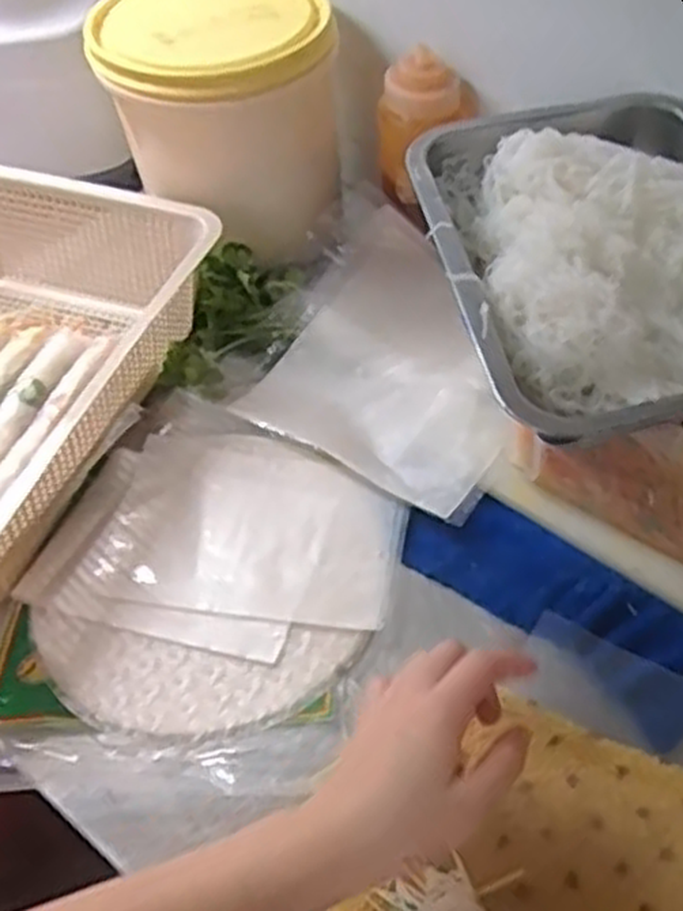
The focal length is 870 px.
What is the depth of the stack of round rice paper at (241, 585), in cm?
55.8
